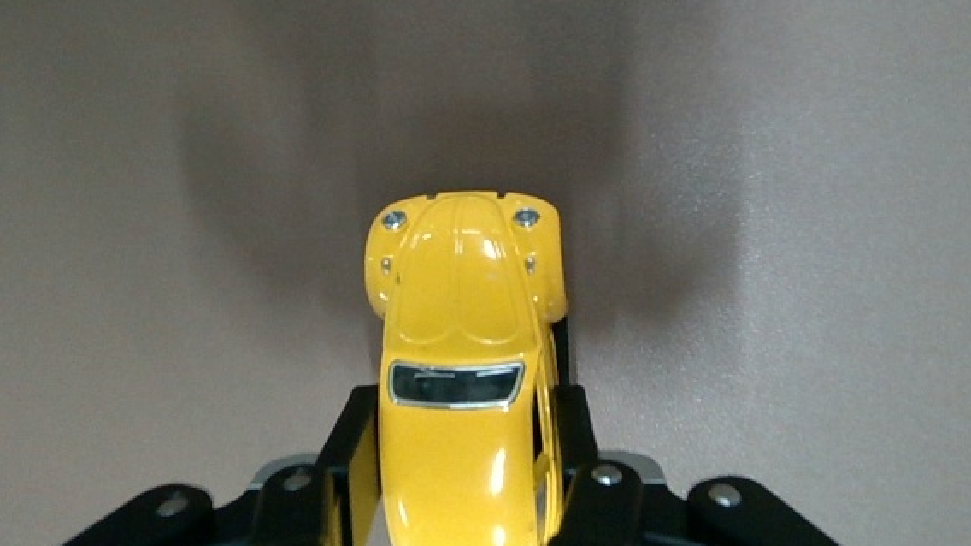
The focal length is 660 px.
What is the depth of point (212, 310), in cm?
17.9
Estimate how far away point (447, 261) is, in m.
0.14
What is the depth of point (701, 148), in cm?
15.9
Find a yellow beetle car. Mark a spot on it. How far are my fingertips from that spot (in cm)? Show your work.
Where the fingertips would meet: at (470, 416), depth: about 16.4 cm
Yellow beetle car: at (465, 291), depth: about 13.9 cm
Ahead = object depth - fingertip depth = 13.9 - 16.4 = -2.5 cm
Right of the fingertips: about 0.1 cm
Down from the fingertips: about -3.5 cm
Total distance = sqrt(ahead^2 + right^2 + down^2) = sqrt((-2.5)^2 + 0.1^2 + (-3.5)^2) = 4.3 cm
